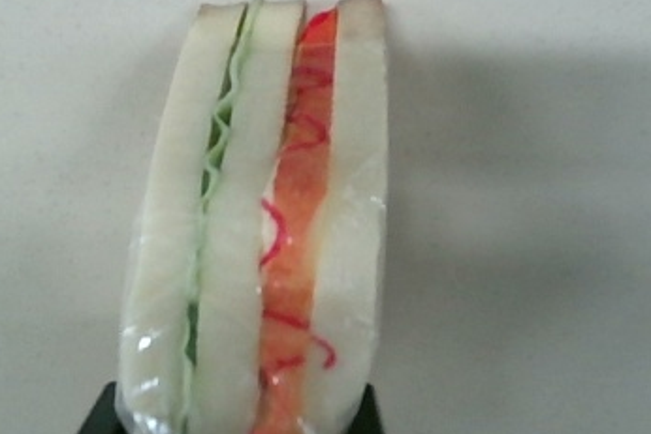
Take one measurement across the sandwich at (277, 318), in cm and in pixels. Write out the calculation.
True size ~ 4.7 cm
Edges: (125, 295), (377, 334)
Apparent size = sqrt((377 - 125)**2 + (334 - 295)**2) = 255 px
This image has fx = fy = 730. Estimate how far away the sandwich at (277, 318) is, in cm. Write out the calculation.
Distance from the camera = focal length * true size / apparent size = 730 * 4.7 / 255 = 13.5 cm
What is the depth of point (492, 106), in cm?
18.8
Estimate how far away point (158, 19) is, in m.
0.185
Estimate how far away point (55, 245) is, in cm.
20.6
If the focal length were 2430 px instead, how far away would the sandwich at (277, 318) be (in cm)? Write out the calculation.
Distance from the camera = focal length * true size / apparent size = 2430 * 4.7 / 255 = 44.8 cm
